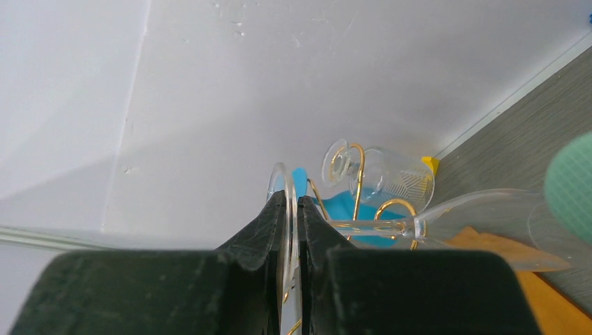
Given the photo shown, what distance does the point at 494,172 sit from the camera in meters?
0.517

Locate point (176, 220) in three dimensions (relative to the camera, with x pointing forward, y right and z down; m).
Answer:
(0.778, -0.314, 0.134)

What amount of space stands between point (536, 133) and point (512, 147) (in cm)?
4.0

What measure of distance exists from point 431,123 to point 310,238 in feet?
1.869

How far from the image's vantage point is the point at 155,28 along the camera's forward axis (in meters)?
0.425

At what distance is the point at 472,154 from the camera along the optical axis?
56.5 cm

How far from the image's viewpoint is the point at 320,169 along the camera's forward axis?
2.187ft

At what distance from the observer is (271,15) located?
42.1 centimetres

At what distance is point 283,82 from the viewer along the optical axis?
50.1 centimetres

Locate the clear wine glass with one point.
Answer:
(475, 223)

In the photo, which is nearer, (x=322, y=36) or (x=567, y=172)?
(x=567, y=172)

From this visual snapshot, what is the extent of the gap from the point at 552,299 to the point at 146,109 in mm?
664

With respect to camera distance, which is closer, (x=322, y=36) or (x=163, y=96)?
(x=322, y=36)

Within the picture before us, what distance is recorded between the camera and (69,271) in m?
0.033

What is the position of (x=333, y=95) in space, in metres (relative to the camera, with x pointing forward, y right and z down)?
(0.528, 0.062, -0.127)

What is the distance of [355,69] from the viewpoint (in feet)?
1.614

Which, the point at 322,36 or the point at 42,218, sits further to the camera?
the point at 42,218

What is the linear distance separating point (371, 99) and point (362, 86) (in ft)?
0.109
